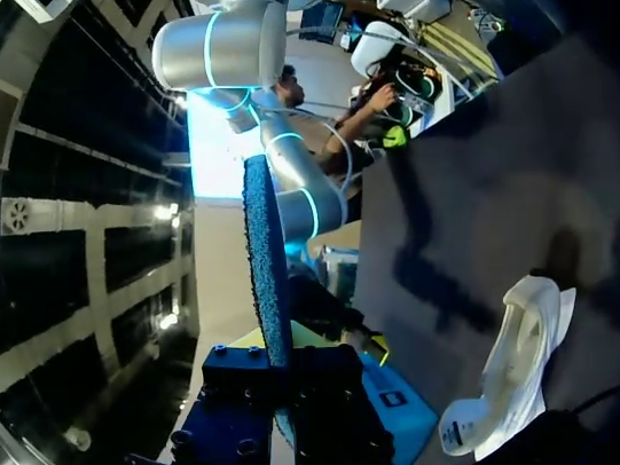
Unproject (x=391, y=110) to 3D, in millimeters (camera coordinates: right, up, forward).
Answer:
(457, 656, 1152)

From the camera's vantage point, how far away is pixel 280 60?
25.6cm

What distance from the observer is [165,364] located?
190.33 inches

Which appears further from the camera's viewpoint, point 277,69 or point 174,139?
point 174,139

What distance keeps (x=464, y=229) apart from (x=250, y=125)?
0.566 meters

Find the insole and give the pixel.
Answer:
(263, 259)

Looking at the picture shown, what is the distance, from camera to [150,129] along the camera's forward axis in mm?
4483

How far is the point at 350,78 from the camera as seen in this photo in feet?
6.532

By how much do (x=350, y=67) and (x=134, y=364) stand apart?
658.7cm

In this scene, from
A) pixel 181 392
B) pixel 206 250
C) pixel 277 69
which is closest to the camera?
pixel 277 69

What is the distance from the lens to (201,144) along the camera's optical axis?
1.586 meters

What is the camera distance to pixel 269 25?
0.216 meters

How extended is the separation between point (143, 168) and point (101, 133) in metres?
1.524

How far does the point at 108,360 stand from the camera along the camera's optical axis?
9.845ft

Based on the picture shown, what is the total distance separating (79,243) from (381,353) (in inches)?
185.42

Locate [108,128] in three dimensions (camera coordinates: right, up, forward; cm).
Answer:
(-385.5, 203.7, 316.3)

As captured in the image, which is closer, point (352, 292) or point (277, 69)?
point (277, 69)

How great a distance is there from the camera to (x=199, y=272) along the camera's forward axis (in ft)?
7.468
